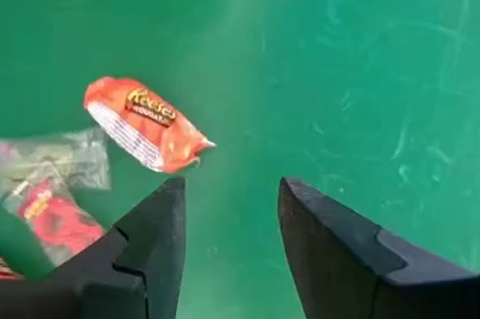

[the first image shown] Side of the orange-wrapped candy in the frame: left.
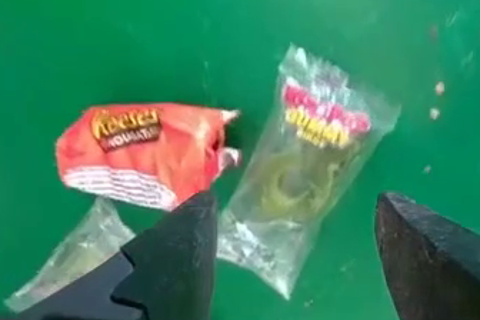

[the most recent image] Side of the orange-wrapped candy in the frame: left.
